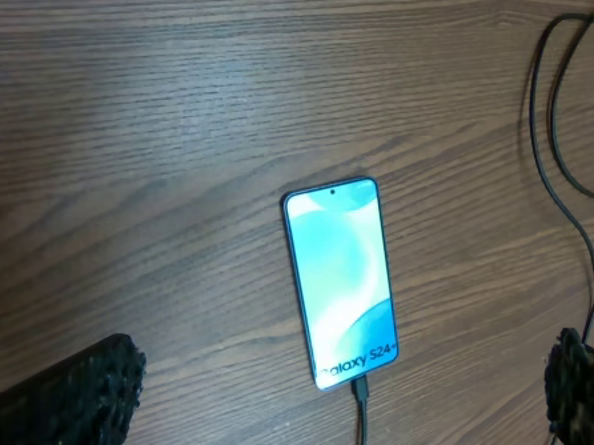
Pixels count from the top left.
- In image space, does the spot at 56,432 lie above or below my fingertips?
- below
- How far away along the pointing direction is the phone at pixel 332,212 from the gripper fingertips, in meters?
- about 0.212 meters
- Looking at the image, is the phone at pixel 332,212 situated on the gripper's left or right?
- left
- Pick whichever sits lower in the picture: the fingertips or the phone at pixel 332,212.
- the fingertips
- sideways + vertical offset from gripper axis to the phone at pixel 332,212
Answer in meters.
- 0.013 meters to the left, 0.072 meters down
